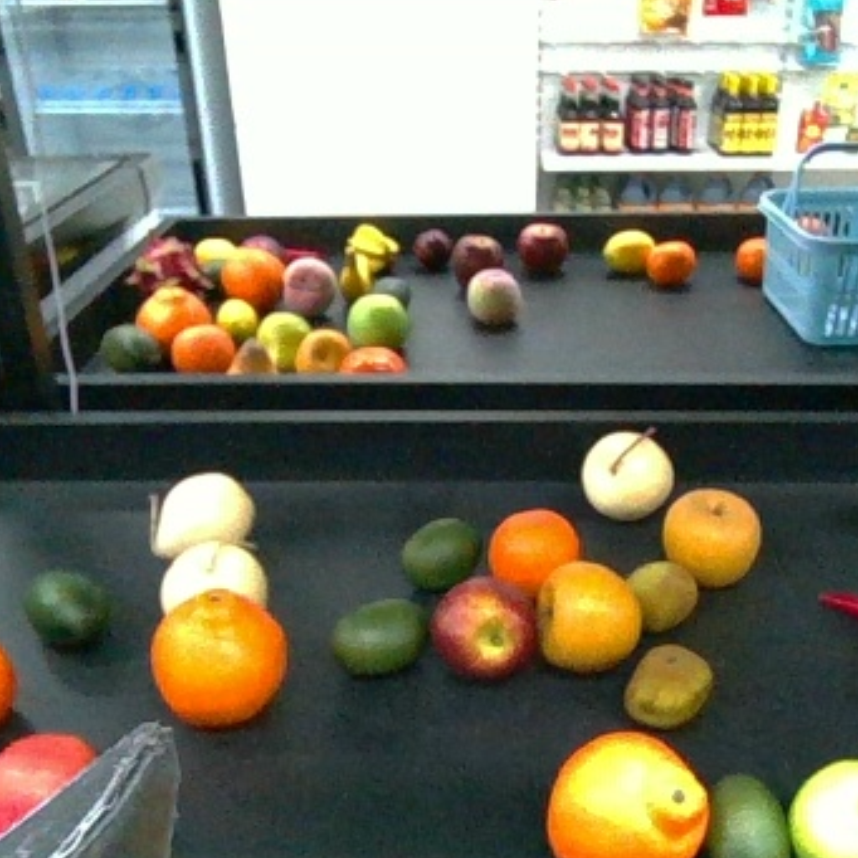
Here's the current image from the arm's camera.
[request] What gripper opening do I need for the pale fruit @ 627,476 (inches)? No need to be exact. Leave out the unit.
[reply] 3
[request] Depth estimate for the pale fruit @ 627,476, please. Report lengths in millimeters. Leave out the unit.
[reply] 951
